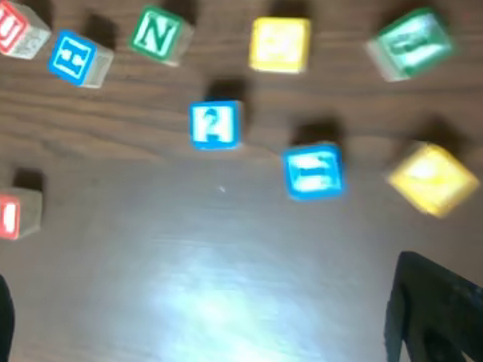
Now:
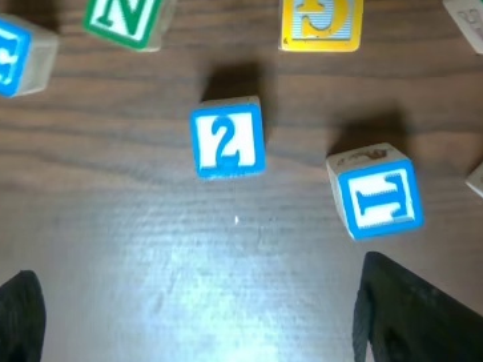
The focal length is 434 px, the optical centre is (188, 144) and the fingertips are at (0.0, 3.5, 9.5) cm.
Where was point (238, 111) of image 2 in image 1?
[223, 105]
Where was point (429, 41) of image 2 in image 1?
[355, 71]
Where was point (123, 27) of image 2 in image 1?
[153, 46]
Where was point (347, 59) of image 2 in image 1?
[301, 80]
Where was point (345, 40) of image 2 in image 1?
[292, 63]
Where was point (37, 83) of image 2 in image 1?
[96, 81]
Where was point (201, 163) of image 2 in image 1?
[194, 138]
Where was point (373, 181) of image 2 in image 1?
[308, 159]
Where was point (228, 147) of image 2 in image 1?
[213, 129]
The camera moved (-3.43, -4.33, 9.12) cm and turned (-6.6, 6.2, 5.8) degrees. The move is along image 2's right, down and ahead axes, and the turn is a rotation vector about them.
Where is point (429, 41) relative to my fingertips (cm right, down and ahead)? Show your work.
In image 1: (355, 71)
Lens distortion: small
With the camera's turn undone = (355, 71) rotated by (6.6, -6.2, -5.8) degrees = (296, 8)
Parallax in x = 296 - 429 = -133 px
Pixels from centre = 296 - 188 = 108 px
Depth = (focal length * move right - pixels from centre * move ahead) / parallax = (434 * (-3.43) - 108 * 9.12) / (-133) = (-1488.62 - 984.96) / (-133) = -2473.58 / (-133) = 18.6 cm
Right of the camera = (x - centre x) * depth / focal length = (429 - 188) * 18.6 / 434 = 10.3 cm
Down from the camera = (y - centre y) * depth / focal length = (41 - 144) * 18.6 / 434 = -4.4 cm
From the fingertips = (right, down, depth) - fingertips = (10.3, -4.4, 18.6) - (0.0, 3.5, 9.5) = (10.3, -7.9, 9.1) cm
Is that point where the fingertips would close? no
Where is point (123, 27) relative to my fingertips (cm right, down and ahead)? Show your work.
In image 1: (153, 46)
Lens distortion: small
With the camera's turn undone = (153, 46) rotated by (6.6, -6.2, -5.8) degrees = (90, -3)
Parallax in x = 90 - 123 = -33 px
Pixels from centre = 90 - 188 = -98 px
Depth = (focal length * move right - pixels from centre * move ahead) / parallax = (434 * (-3.43) - (-98) * 9.12) / (-33) = (-1488.62 - (-893.76)) / (-33) = -594.86 / (-33) = 18.0 cm
Right of the camera = (x - centre x) * depth / focal length = (123 - 188) * 18.0 / 434 = -2.7 cm
Down from the camera = (y - centre y) * depth / focal length = (27 - 144) * 18.0 / 434 = -4.9 cm
From the fingertips = (right, down, depth) - fingertips = (-2.7, -4.9, 18.0) - (0.0, 3.5, 9.5) = (-2.7, -8.4, 8.5) cm
Is that point where the fingertips would close? no
